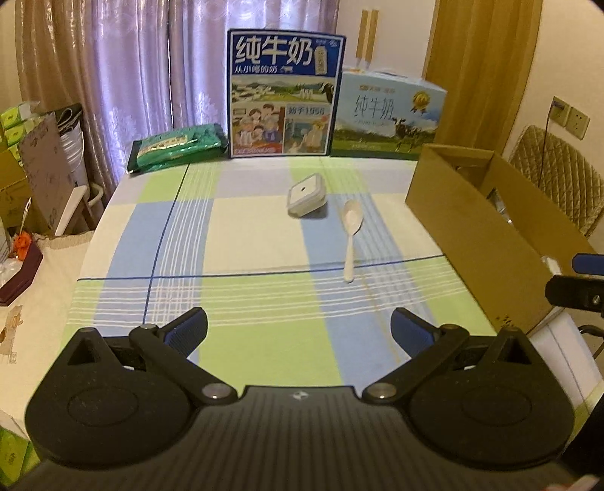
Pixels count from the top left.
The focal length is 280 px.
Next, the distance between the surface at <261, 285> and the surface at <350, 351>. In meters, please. Approximately 0.14 meters
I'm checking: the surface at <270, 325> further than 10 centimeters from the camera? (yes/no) Yes
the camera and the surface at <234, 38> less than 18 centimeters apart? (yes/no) No
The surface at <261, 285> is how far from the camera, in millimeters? Approximately 355 millimeters
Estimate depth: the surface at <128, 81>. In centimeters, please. Approximately 108 centimeters
